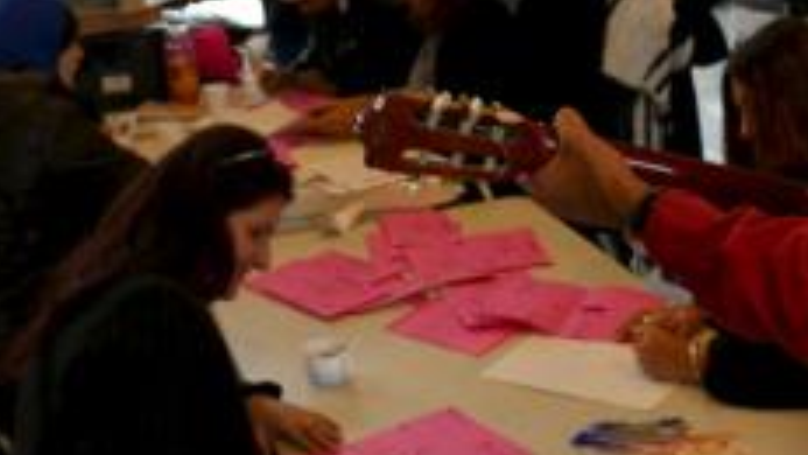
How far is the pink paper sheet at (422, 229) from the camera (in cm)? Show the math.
Endpoints: (372, 233), (463, 228)
Actual size ≈ 18.1 cm
Size in pixels = √((463 - 372)² + (233 - 228)²) = 91 px
Focal length ≈ 1430 px
Depth = focal length × actual size / size in pixels = 1430 × 18.1 / 91 = 284.4 cm
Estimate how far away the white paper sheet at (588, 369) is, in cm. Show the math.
Endpoints: (493, 356), (670, 394)
Actual size ≈ 26.9 cm
Size in pixels = √((670 - 493)² + (394 - 356)²) = 181 px
Depth = focal length × actual size / size in pixels = 1430 × 26.9 / 181 = 212.5 cm
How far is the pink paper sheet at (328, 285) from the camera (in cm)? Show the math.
Endpoints: (250, 283), (406, 288)
Actual size ≈ 28.1 cm
Size in pixels = √((406 - 250)² + (288 - 283)²) = 156 px
Depth = focal length × actual size / size in pixels = 1430 × 28.1 / 156 = 257.6 cm
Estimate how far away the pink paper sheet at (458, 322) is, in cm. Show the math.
Endpoints: (391, 330), (514, 330)
Actual size ≈ 20.0 cm
Size in pixels = 514 - 391 = 123 px
Depth = focal length × actual size / size in pixels = 1430 × 20.0 / 123 = 232.5 cm
